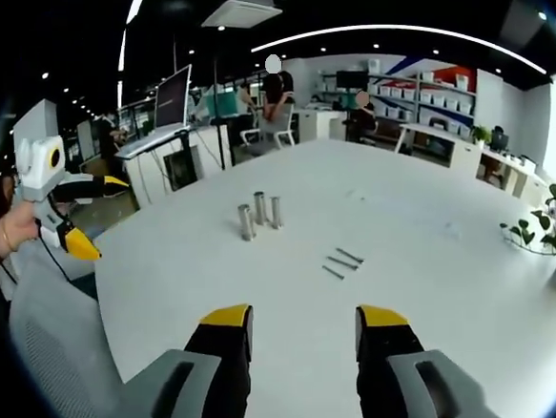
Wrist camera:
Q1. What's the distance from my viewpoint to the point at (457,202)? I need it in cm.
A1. approx. 42.6 centimeters

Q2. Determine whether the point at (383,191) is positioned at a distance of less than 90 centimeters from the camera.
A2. yes

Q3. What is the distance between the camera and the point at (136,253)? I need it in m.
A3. approx. 0.338 meters

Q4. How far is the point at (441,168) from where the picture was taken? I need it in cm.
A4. approx. 68.3 centimeters

